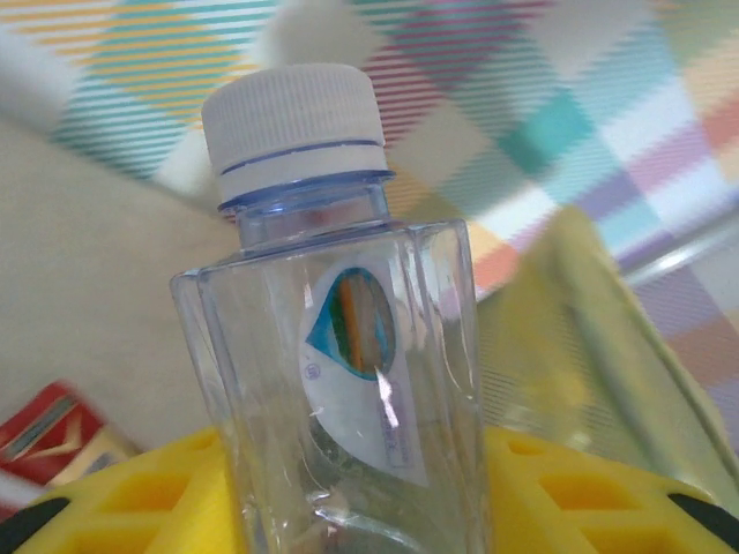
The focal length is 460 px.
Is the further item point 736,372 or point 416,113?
point 736,372

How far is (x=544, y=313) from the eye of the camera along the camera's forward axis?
261mm

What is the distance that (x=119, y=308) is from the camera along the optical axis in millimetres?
360

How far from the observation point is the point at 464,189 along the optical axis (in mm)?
549

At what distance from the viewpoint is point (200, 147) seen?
435 millimetres

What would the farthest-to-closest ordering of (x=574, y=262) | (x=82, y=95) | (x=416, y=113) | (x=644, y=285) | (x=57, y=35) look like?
1. (x=644, y=285)
2. (x=416, y=113)
3. (x=82, y=95)
4. (x=57, y=35)
5. (x=574, y=262)

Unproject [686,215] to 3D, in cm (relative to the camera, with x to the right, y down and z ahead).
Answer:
(48.8, -9.6, 67.7)

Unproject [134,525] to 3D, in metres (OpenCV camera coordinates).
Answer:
(-0.029, 0.031, 0.057)

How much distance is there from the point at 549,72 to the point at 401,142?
0.514ft

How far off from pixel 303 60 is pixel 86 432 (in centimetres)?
32.1

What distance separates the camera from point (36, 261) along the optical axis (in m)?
0.33

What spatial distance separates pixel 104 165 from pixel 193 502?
1.468 feet

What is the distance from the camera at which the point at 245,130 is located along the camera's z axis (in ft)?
0.25

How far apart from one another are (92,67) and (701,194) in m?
0.76

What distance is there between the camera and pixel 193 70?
37.6cm

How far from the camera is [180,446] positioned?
79mm

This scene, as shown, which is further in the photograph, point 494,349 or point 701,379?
point 701,379

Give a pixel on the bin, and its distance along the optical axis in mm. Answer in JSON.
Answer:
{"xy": [579, 313], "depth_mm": 245}
